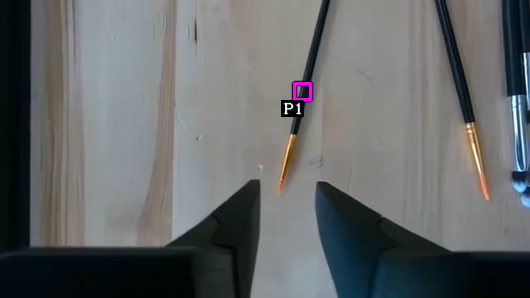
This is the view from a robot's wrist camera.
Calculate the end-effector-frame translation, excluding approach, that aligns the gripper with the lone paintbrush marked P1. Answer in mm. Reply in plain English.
10 mm to the right and 36 mm up, then it's aligned.
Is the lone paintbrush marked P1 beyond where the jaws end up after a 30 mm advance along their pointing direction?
yes
